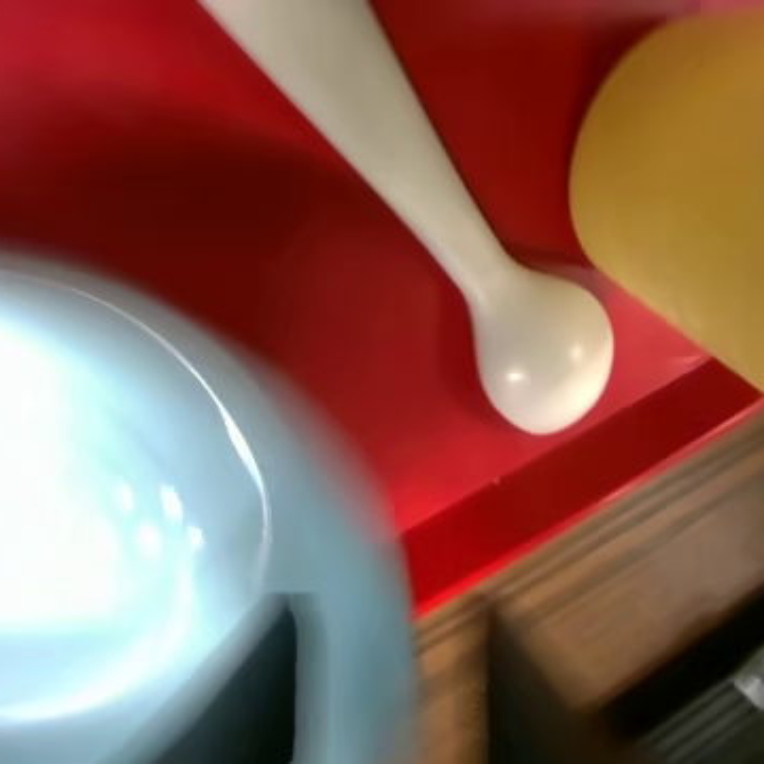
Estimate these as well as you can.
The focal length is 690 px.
**Is the gripper pointing at the white spoon tightly enough, meaning within 30 mm? Answer yes or no.**
No

**How far into the scene is the white spoon, counting from the camera? Measure in mm.**
102 mm

